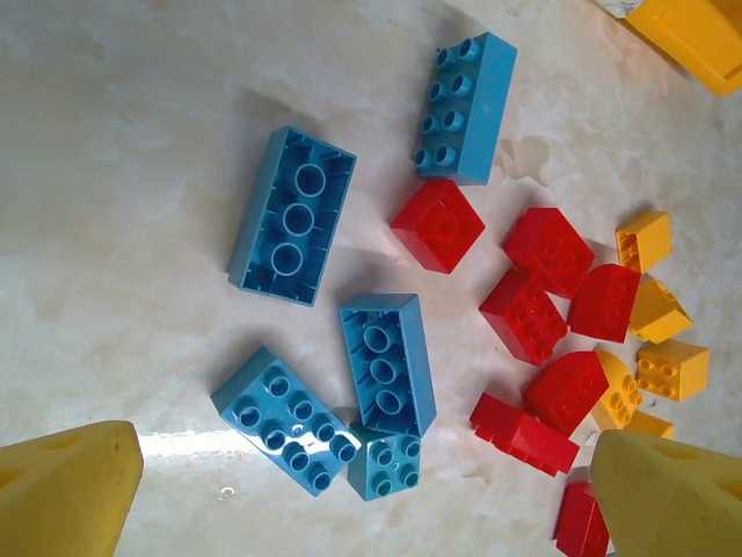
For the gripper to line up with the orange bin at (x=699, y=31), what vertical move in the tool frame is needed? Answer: Moving 0.087 m up aligns it.
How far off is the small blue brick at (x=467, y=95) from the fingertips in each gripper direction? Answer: The fingertips need to go 0.045 m right, 0.058 m up and 0.150 m forward.
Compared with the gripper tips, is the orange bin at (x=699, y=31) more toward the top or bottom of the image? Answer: The orange bin at (x=699, y=31) is nearer the top of the image than the gripper tips.
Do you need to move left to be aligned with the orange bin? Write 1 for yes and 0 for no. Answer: 0
